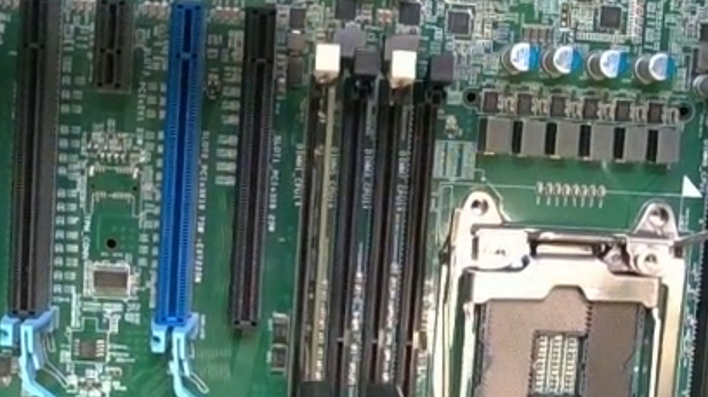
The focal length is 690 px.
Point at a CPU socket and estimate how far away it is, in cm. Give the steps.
Location: (563, 319)
Edge pixels: (441, 328), (677, 347)
Size in pixels = sqrt((677 - 441)^2 + (347 - 328)^2) = 237 px
True size: about 7.5 cm
Distance from the camera = focal length * true size / size in pixels = 690 * 7.5 / 237 = 21.8 cm
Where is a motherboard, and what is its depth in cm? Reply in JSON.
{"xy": [169, 139], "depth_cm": 18.9}
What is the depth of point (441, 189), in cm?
20.4
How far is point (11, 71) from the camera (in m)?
0.195
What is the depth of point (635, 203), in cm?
20.8
